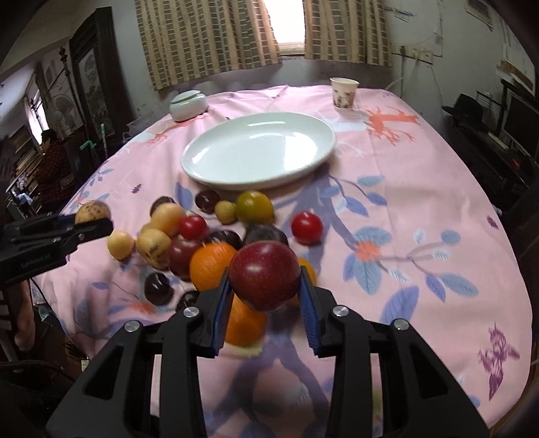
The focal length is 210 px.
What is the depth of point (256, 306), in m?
0.094
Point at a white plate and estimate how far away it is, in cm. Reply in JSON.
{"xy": [268, 149], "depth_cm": 34.1}
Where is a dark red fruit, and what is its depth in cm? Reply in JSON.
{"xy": [264, 271], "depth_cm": 9.4}
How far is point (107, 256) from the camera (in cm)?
22.7
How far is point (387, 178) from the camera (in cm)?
24.2
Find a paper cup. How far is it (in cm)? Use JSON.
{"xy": [343, 87], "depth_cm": 40.7}
